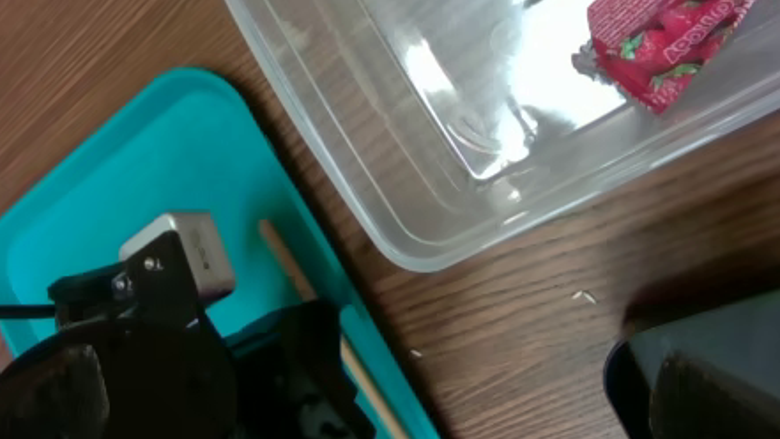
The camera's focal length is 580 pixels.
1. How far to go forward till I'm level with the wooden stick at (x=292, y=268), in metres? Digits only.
0.217
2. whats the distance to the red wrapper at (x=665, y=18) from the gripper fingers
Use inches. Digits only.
7.4
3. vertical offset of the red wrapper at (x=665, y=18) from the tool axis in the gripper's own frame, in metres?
up 0.033
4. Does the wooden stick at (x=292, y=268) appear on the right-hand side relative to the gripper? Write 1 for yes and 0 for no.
0
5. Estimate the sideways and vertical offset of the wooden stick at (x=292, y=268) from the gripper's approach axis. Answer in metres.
left 0.051, down 0.127
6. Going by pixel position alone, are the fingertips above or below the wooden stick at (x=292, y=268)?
below
